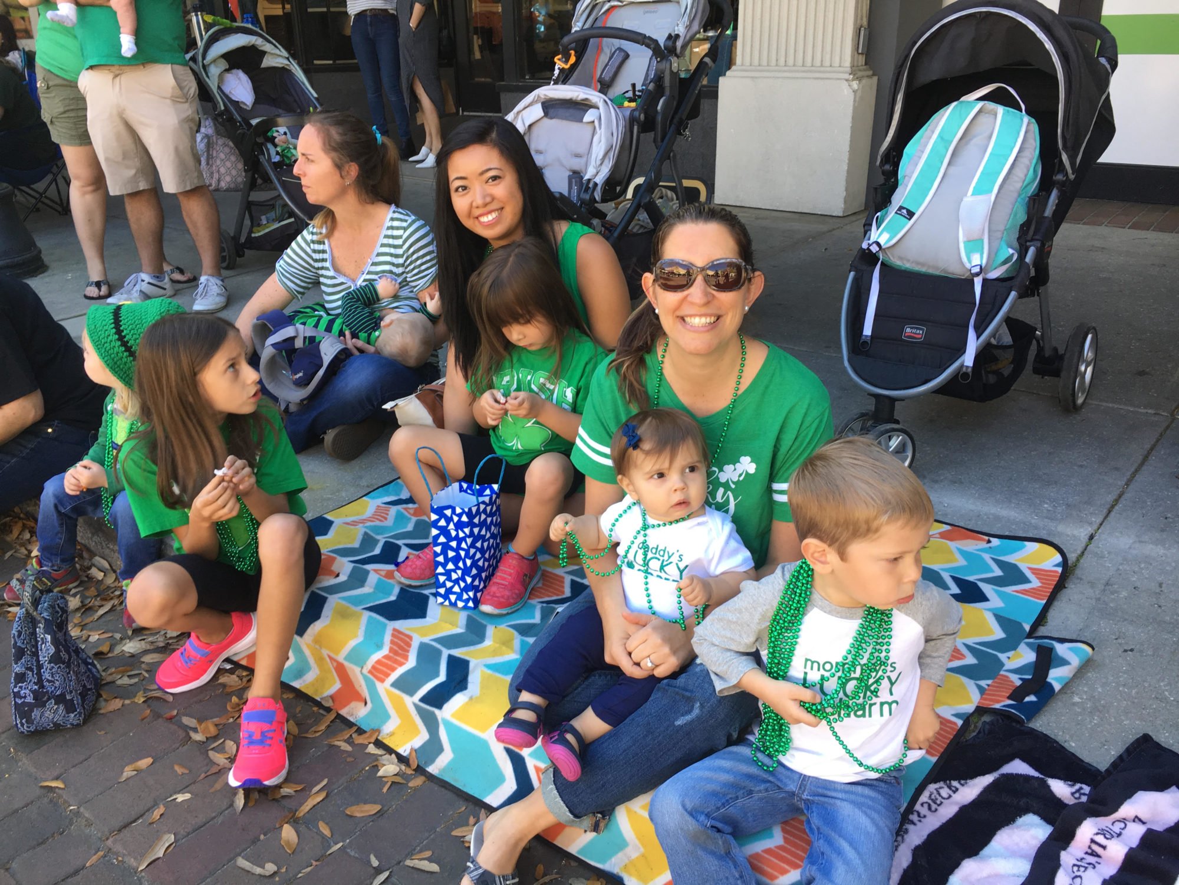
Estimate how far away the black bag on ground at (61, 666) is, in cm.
259.2
